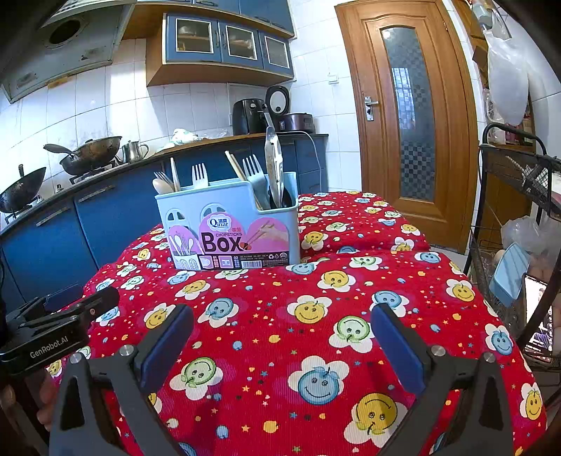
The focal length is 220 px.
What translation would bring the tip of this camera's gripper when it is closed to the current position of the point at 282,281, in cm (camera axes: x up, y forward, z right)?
(-0.4, 10.2, 0.0)

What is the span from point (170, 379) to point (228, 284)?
0.419ft

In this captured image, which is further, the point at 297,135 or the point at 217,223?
the point at 297,135

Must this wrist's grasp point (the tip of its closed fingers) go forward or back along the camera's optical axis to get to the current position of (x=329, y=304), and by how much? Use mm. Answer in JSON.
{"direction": "forward", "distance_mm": 56}

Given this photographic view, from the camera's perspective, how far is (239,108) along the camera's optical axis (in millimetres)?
1173

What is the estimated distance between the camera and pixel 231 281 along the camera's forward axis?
9.47 inches

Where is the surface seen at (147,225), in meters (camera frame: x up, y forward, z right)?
(0.071, 0.702, -0.510)

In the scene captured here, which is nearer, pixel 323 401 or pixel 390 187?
pixel 323 401

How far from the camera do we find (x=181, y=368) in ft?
0.44

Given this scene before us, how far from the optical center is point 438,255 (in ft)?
0.73

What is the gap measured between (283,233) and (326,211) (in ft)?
0.63

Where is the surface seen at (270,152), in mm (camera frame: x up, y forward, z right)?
(122, 270, -15)

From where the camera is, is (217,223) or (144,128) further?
(144,128)

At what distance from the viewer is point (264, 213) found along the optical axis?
24.2 centimetres

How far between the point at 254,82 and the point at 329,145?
0.81 metres

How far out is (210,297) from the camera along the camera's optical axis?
0.704 feet

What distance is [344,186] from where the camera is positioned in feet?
5.23

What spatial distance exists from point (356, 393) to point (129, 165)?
83.8 cm

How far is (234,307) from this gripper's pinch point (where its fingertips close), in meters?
0.09

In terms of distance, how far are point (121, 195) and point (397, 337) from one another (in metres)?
0.84

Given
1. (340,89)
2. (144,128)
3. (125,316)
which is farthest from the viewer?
(340,89)

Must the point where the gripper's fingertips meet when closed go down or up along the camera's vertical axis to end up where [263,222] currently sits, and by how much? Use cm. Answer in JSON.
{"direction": "up", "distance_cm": 6.1}

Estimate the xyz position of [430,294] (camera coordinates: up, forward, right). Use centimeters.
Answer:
(-5.0, 17.0, 14.6)

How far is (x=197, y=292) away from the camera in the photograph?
0.737 feet

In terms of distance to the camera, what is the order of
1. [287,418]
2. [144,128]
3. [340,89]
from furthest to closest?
1. [340,89]
2. [144,128]
3. [287,418]

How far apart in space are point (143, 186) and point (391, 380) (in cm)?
85.4

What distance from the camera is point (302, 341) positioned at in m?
0.15
